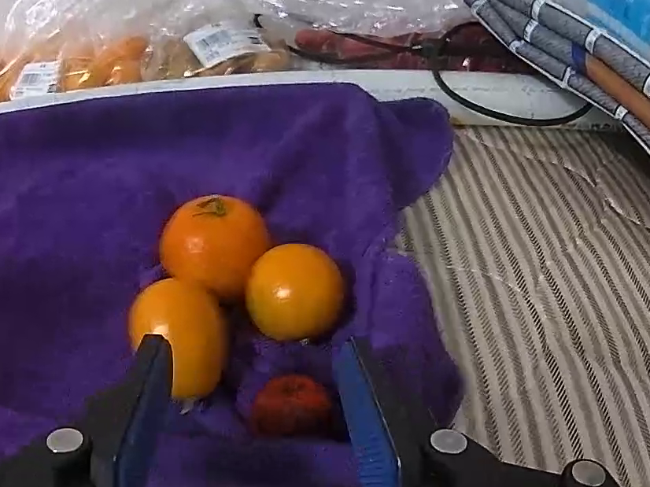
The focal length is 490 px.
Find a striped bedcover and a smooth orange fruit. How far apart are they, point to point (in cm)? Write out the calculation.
Striped bedcover: pixel (600, 327), depth: about 16.2 cm
Smooth orange fruit: pixel (175, 309), depth: about 15.5 cm
Gap in the image plane: about 17.1 cm
Depth gap = 16.2 - 15.5 = 0.7 cm
Total distance = sqrt(gap in the image plane^2 + depth gap^2) = sqrt(17.1^2 + 0.7^2) = 17.1 cm
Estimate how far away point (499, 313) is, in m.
0.178
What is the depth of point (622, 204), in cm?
21.4
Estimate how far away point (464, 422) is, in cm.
14.6
